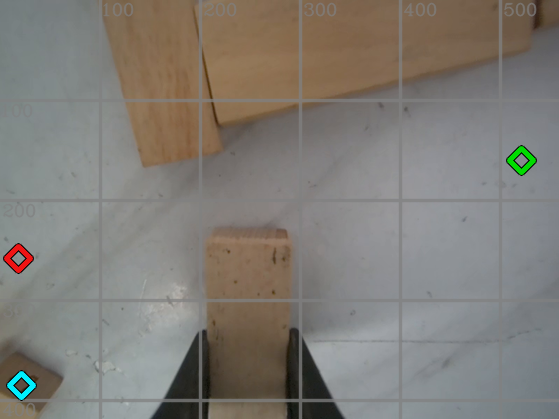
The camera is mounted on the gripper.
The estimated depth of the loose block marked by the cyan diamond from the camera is 8.2 cm.
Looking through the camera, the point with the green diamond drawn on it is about 9.8 cm away.
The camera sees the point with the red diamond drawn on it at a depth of 7.9 cm.
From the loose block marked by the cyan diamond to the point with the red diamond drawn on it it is 4.9 cm.
